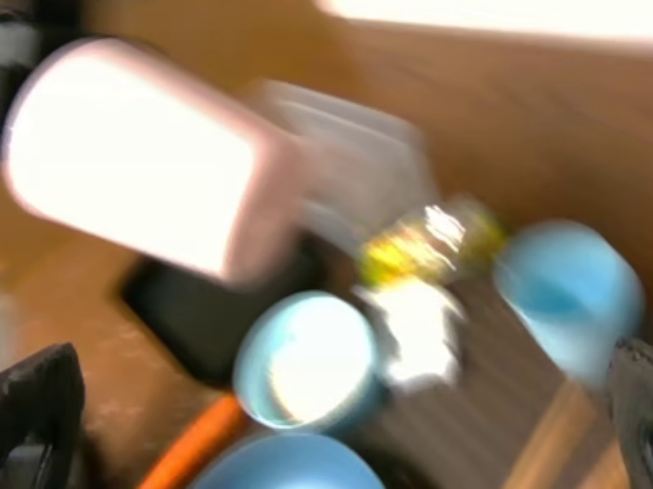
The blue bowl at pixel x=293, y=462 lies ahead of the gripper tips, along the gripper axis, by 207 mm.
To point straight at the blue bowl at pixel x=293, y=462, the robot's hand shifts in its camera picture down.
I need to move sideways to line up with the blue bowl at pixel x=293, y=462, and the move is 43 mm left.
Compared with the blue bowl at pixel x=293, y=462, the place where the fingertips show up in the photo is higher.
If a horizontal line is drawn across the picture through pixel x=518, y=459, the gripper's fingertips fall above it.
